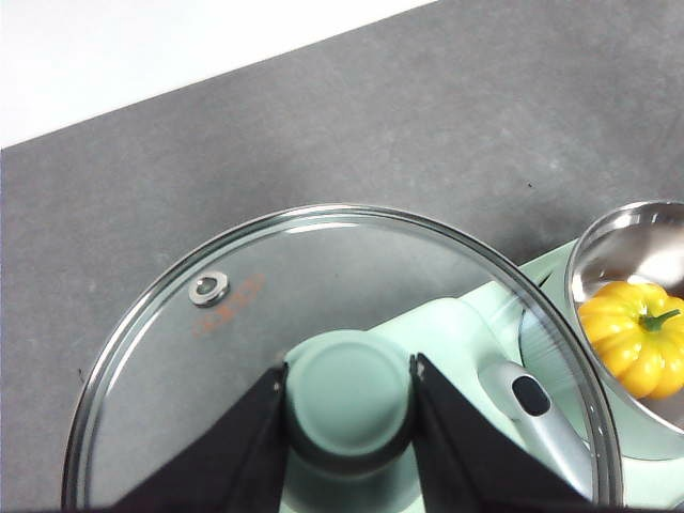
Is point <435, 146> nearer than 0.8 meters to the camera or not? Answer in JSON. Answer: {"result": true}
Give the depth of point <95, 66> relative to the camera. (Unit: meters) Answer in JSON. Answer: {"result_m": 0.482}
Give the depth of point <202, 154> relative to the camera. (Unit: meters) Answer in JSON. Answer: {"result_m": 0.515}
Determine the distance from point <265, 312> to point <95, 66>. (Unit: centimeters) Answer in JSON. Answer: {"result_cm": 44.0}
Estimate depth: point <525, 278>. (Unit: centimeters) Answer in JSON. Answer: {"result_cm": 17.1}
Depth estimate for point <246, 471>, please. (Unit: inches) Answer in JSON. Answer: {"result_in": 3.1}
